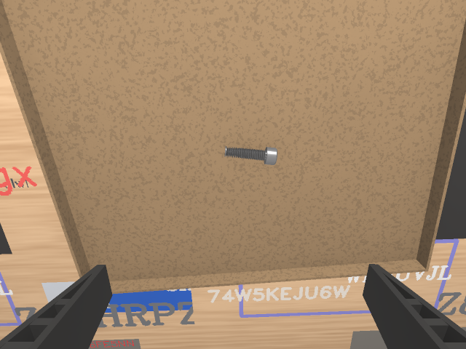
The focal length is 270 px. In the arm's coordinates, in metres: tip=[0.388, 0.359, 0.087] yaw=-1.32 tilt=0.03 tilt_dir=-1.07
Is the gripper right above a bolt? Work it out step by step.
Bolt: at (253, 154)
Spot straight below the gripper: (231, 161)
Error right in the image ≈ 0.016 m
Error up in the image ≈ 0.008 m
Image right, in the arm's axes = (cos(yaw), sin(yaw)) = (cos(-1.32), sin(-1.32)) = (0.248, -0.969)
Image up, in the arm's axes = (-sin(yaw), cos(yaw)) = (0.969, 0.248)
Move = error right * image right + error up * image up = 0.016 * (0.248, -0.969) + 0.008 * (0.969, 0.248) = (0.012, -0.014) m
Goal = tip + move = (0.388, 0.359) + (0.012, -0.014) = (0.400, 0.345) m
Length of the move = sqrt(0.012^2 + (-0.014)^2) = 0.018 m
Lined up (within 0.02 m)? 0.018 < 0.02, so yes
